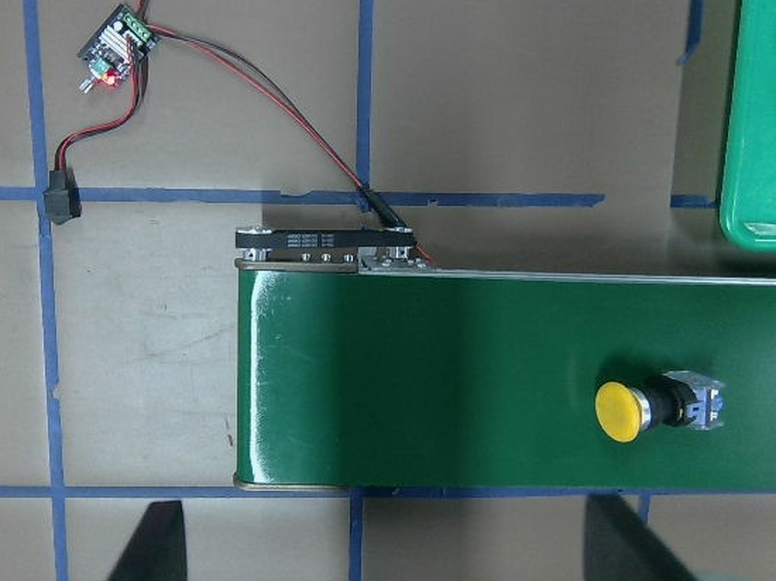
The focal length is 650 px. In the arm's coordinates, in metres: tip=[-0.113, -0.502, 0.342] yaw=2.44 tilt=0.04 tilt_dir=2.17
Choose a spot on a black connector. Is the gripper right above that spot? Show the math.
Black connector: at (62, 193)
Spot straight below the gripper: (333, 313)
Gap right in the image: about -0.191 m
Gap up in the image: about 0.083 m
Image right, in the arm's axes = (cos(yaw), sin(yaw)) = (cos(2.44), sin(2.44)) = (-0.764, 0.645)
Image up, in the arm's axes = (-sin(yaw), cos(yaw)) = (-0.645, -0.764)
Move = gap right * image right + gap up * image up = -0.191 * (-0.764, 0.645) + 0.083 * (-0.645, -0.764) = (0.092, -0.187) m
Target = tip + move = (-0.113, -0.502) + (0.092, -0.187) = (-0.021, -0.689) m
Length of the move = sqrt(0.092^2 + (-0.187)^2) = 0.208 m
Lined up (within 0.02 m)? 0.208 >= 0.02, so no
